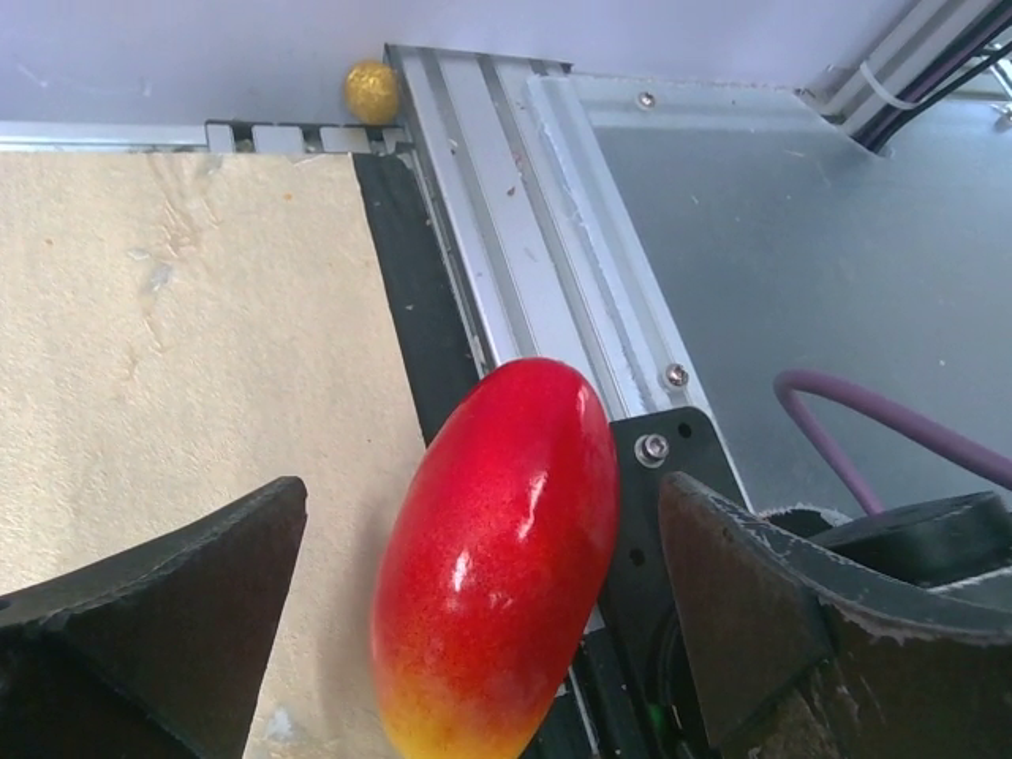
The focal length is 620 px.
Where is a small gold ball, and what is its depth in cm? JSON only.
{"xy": [372, 89], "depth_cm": 28.1}
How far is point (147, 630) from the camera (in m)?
0.083
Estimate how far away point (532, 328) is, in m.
0.252
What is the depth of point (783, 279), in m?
0.314
